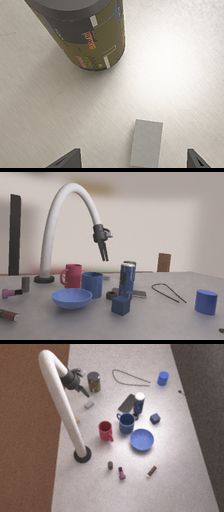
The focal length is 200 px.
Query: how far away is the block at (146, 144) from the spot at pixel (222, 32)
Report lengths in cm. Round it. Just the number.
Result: 18
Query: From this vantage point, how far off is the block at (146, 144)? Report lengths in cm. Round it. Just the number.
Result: 20
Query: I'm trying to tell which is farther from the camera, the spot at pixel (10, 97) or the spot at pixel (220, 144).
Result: spot at pixel (10, 97)
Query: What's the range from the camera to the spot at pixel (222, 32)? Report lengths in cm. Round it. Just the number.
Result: 26
